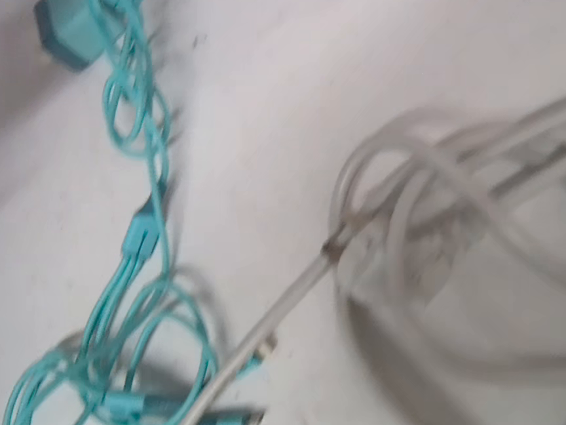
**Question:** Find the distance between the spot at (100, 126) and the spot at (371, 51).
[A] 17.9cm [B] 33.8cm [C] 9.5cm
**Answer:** A

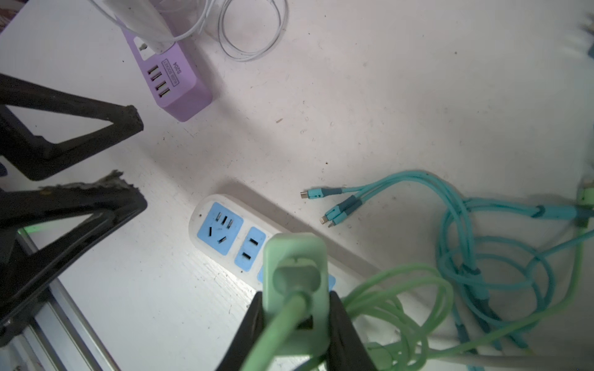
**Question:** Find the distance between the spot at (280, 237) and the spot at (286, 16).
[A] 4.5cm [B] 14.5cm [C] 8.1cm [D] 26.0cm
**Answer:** D

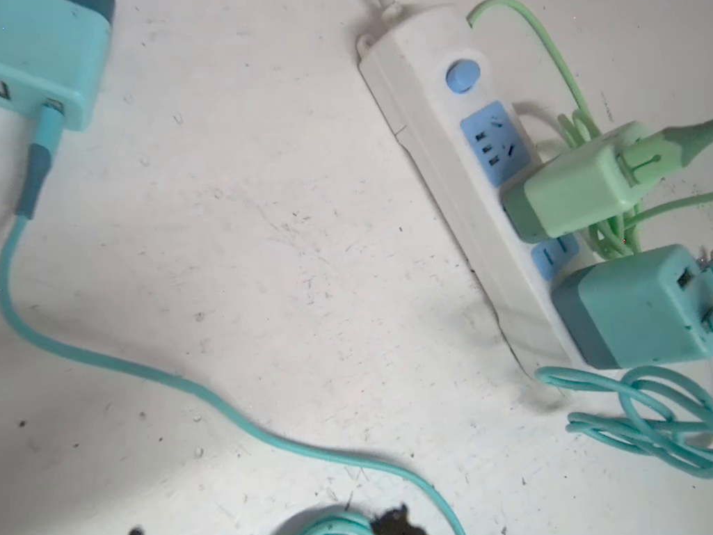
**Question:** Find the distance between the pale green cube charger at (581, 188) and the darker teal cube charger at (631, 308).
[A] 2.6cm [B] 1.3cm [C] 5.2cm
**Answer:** C

